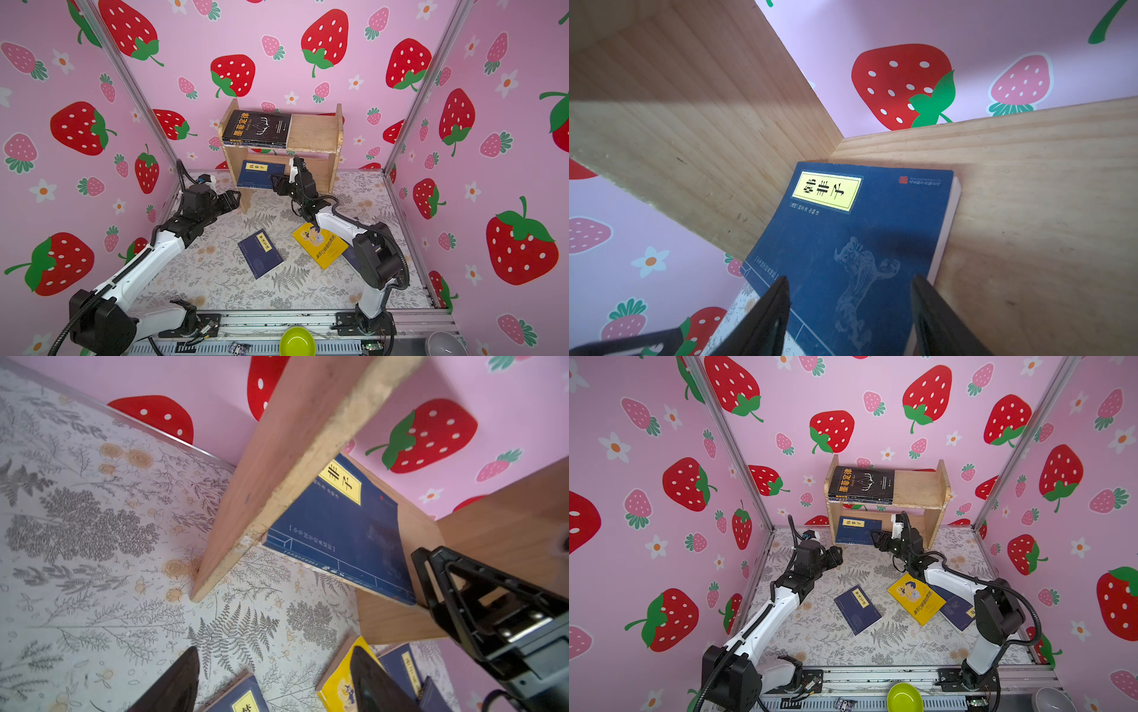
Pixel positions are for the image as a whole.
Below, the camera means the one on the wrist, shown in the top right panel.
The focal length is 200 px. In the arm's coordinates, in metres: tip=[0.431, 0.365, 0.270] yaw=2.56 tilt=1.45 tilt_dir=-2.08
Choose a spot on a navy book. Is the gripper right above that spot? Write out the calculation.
Navy book: pixel (861, 240)
Spot straight below the gripper: (875, 312)
Offset right in the picture ≈ -0.003 m
Offset up in the picture ≈ 0.042 m
Picture right, in the arm's axes = (cos(yaw), sin(yaw)) = (cos(2.56), sin(2.56)) = (-0.836, 0.549)
Picture up, in the arm's axes = (-sin(yaw), cos(yaw)) = (-0.549, -0.836)
Move = offset right · picture right + offset up · picture up = -0.003 · (-0.836, 0.549) + 0.042 · (-0.549, -0.836) = (-0.021, -0.037) m
Goal = tip + move = (0.431, 0.365) + (-0.021, -0.037) = (0.410, 0.328) m
Length of the move = √((-0.021)² + (-0.037)²) = 0.043 m
Lined up (within 0.02 m)? 0.043 ≥ 0.02, so no
